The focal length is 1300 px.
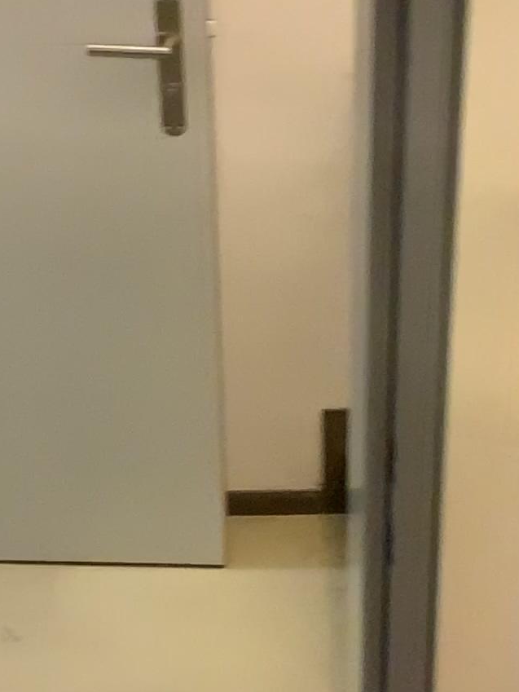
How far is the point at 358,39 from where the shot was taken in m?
1.64

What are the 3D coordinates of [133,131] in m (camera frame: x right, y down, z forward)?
(-0.21, -0.35, 2.12)

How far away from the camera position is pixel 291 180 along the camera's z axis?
233 cm

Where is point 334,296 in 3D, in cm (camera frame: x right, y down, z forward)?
(14, -9, 244)

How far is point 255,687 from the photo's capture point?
86.6 inches

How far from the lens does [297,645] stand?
2295 mm

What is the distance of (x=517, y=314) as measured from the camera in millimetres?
862

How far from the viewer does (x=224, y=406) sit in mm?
2501

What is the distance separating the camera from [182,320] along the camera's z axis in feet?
7.48

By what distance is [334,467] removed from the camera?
257 cm

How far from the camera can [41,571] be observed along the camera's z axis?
2502mm

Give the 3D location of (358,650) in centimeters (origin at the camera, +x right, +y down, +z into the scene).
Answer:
(8, 25, 109)
